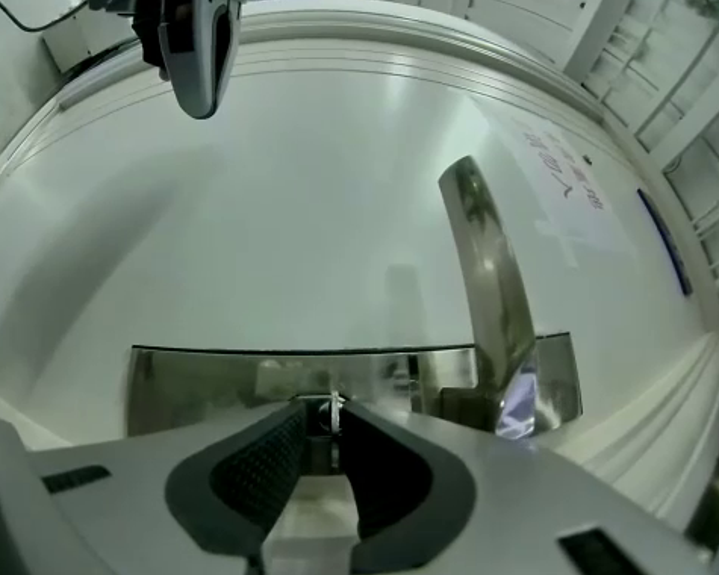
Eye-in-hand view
Can you estimate how far the plate @ (215, 383) is from the handle @ (491, 264) (millimeters)? Leave out the unit. 154
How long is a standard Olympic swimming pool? 50 metres
Estimate depth: the plate @ (215, 383). Report lengths in millimeters. Leave out the unit. 109
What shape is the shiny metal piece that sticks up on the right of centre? It is a long, narrow strip with a rounded end.
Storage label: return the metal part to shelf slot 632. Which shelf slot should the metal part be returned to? slot 632
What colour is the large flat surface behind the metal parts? The large flat surface is white.
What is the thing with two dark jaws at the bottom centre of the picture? a robot gripper
Compute the depth of the handle @ (491, 264) in camera coordinates. Report lengths in millimeters. Leave out the unit. 93
